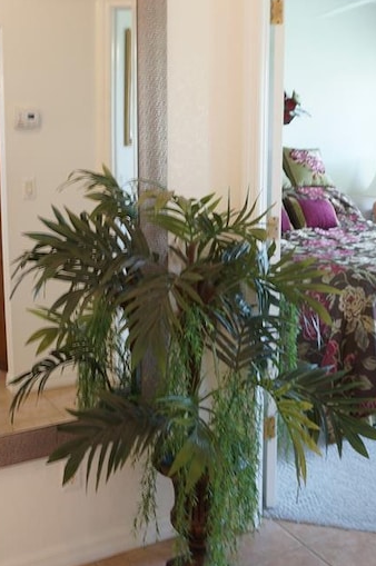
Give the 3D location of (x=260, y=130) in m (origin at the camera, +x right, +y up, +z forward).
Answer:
(0.25, 0.52, 2.48)

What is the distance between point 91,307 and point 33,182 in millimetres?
452

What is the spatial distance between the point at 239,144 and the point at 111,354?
2.72ft

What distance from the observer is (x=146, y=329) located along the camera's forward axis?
1.83 meters

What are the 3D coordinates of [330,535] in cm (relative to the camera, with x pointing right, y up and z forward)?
(52, -91, 270)

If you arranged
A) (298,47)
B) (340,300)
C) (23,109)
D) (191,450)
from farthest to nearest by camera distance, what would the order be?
1. (298,47)
2. (340,300)
3. (23,109)
4. (191,450)

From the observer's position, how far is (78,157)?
2315mm

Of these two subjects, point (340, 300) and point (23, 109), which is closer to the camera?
point (23, 109)

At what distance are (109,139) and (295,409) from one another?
3.34 feet

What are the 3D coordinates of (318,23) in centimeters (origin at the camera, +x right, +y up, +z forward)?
(105, 208, 583)

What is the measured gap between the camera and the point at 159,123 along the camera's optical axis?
2380 mm

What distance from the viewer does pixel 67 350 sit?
7.03ft

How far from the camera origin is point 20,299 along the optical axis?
2.31 meters

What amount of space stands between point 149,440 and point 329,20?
15.6 feet

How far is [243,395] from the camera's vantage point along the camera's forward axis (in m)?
2.07

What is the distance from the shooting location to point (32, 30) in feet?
7.24

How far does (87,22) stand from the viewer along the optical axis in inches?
89.3

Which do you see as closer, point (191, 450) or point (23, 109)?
point (191, 450)

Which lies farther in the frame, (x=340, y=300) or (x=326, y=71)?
(x=326, y=71)

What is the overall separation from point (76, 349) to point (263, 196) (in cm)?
87

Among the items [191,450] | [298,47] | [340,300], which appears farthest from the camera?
[298,47]

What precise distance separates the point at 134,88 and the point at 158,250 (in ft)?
1.71

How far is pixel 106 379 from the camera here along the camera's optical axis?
7.31 ft
